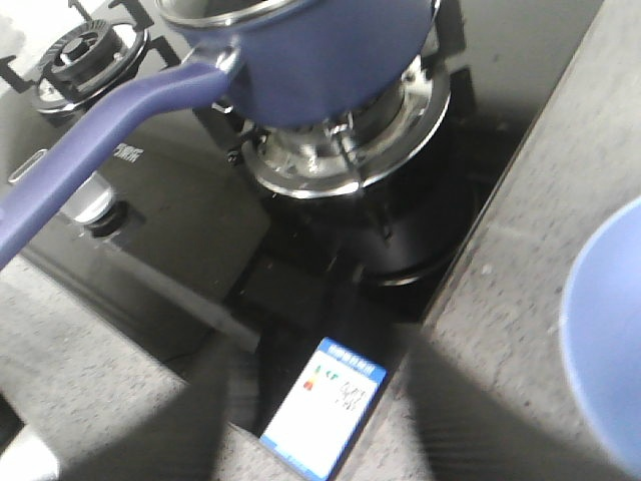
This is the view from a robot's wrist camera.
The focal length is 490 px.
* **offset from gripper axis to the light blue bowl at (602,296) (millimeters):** right: 120, then down: 30
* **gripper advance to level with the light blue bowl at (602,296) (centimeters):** 9
